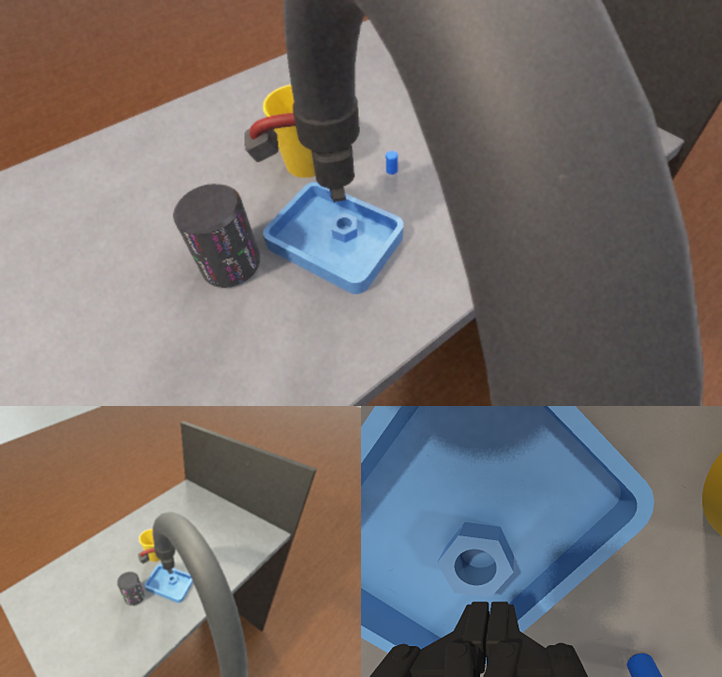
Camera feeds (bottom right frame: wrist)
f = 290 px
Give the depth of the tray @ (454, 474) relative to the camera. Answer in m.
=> ~0.134 m
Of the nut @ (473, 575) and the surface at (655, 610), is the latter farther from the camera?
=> yes
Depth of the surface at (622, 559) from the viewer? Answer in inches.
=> ~6.5 in
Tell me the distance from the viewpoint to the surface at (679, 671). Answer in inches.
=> ~8.2 in
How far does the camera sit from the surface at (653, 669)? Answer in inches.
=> ~7.3 in
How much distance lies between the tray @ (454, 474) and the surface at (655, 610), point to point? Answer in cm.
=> ~14.3 cm
